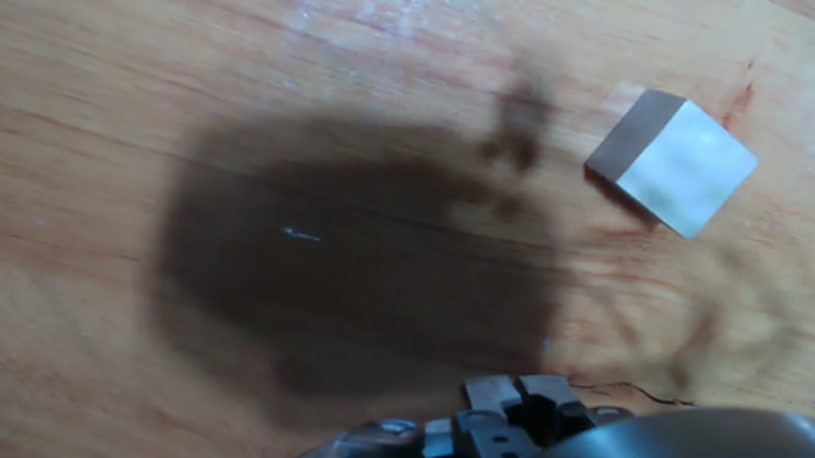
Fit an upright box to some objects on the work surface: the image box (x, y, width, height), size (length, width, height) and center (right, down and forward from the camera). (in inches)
silver metal cube: [585, 90, 173, 149], [2.1, 2.0, 1.9], [5.0, -1.4, 15.6] in

